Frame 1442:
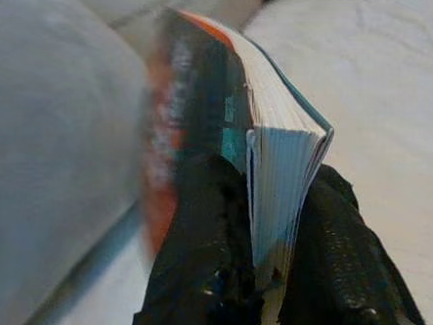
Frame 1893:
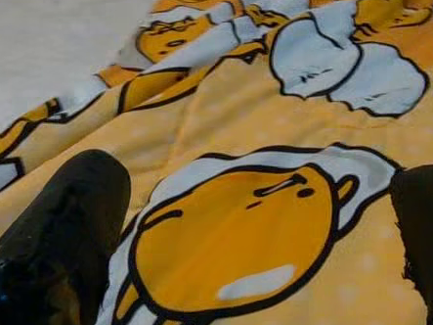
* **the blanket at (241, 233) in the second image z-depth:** 274 millimeters
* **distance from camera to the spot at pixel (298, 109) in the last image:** 371 millimeters
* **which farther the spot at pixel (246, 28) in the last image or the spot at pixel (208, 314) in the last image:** The spot at pixel (246, 28) in the last image
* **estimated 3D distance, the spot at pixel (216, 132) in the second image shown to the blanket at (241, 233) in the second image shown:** 108 millimeters
